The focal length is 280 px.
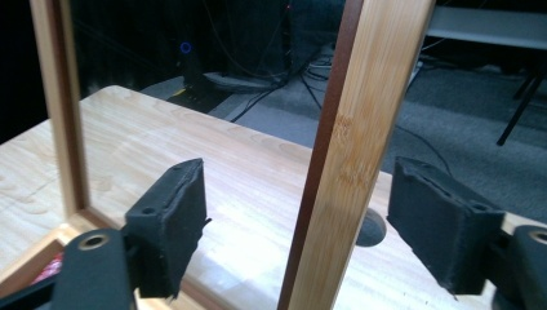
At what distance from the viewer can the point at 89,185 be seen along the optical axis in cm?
22.4

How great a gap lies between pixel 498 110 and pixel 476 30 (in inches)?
16.30

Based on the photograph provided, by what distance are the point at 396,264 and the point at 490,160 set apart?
120.6 centimetres

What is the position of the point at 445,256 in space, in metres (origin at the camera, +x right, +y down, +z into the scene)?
(0.046, 0.027, 0.074)

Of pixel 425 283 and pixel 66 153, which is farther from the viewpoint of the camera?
pixel 425 283

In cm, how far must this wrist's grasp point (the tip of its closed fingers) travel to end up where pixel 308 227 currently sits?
2.4

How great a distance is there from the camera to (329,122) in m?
0.098

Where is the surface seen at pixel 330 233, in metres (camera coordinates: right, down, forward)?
(0.022, 0.030, 0.109)

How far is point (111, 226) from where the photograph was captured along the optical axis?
21.3 centimetres

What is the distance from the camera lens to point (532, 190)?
41.32 inches

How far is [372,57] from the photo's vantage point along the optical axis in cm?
8.6

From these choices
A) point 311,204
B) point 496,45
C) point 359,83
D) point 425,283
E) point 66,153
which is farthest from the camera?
point 496,45

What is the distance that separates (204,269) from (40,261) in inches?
6.03

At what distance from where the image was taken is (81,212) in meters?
0.227

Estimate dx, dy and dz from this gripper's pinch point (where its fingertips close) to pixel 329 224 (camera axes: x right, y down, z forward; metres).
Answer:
(0.013, 0.020, -0.004)

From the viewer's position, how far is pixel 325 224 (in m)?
0.109

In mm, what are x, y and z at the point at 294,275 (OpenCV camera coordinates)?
(10, 54, 125)

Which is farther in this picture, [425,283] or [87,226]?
[425,283]

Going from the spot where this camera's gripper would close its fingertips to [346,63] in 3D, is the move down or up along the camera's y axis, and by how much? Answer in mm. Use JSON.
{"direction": "up", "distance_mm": 36}

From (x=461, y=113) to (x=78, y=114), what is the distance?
64.16 inches

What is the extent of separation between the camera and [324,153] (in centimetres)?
10.2

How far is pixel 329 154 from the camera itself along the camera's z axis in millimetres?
101

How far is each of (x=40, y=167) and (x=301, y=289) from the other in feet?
1.474

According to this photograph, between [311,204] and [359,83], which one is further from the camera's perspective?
[311,204]

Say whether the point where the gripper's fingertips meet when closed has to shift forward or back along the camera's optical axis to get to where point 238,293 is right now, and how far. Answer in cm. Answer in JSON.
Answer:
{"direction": "forward", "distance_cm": 4.6}

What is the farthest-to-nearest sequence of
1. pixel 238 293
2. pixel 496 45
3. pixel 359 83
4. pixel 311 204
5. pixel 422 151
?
pixel 496 45
pixel 422 151
pixel 238 293
pixel 311 204
pixel 359 83

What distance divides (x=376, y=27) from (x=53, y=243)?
277mm
